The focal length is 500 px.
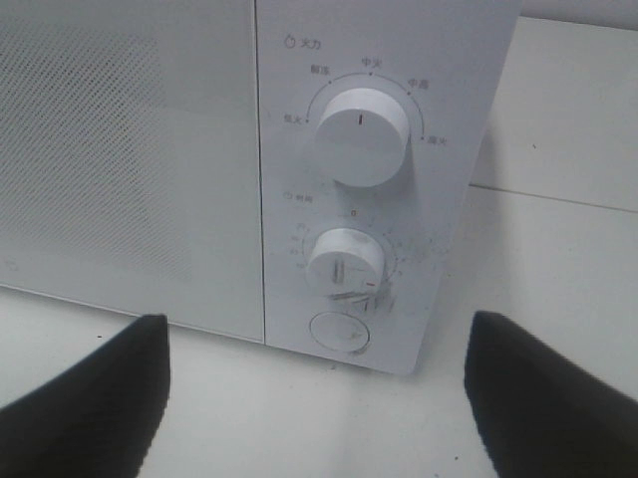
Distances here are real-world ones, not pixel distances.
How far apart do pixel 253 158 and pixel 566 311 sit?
288 millimetres

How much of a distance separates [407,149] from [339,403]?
17.8 cm

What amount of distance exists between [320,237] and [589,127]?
0.51 metres

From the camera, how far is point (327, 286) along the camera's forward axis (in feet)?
0.83

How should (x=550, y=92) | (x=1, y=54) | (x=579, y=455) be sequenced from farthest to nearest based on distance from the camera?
(x=550, y=92) → (x=1, y=54) → (x=579, y=455)

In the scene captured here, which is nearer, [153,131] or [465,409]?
[153,131]

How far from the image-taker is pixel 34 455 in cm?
6.4

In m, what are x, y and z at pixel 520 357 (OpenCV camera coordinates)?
(0.038, 0.026, 0.094)

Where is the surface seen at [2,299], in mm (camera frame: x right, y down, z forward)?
(-226, 57, 359)

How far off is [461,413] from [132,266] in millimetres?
222

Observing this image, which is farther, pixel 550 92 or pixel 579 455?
pixel 550 92

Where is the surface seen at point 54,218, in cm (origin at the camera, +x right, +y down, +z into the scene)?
(-15.2, 0.0, 28.9)

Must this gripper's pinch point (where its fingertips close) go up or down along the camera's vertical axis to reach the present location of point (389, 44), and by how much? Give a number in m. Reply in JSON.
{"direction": "up", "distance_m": 0.096}

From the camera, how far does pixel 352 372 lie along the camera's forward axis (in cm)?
33.0

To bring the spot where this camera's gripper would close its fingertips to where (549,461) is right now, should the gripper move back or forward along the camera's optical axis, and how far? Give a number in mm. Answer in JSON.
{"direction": "back", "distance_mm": 36}

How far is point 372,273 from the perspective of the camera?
238 mm

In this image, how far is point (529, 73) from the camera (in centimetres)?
74.3

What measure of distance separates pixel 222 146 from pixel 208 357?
0.16 metres

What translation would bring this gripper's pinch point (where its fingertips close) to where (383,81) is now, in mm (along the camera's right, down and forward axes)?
(25, -85, 74)

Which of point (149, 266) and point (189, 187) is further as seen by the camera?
point (149, 266)

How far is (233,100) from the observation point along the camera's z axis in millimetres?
215

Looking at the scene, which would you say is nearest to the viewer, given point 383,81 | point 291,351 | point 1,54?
point 383,81

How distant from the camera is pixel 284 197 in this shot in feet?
0.79

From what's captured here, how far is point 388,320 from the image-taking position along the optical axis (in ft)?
0.92

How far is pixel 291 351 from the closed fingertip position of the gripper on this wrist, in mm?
228

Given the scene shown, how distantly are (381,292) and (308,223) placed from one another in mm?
58

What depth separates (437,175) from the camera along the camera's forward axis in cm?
21.6
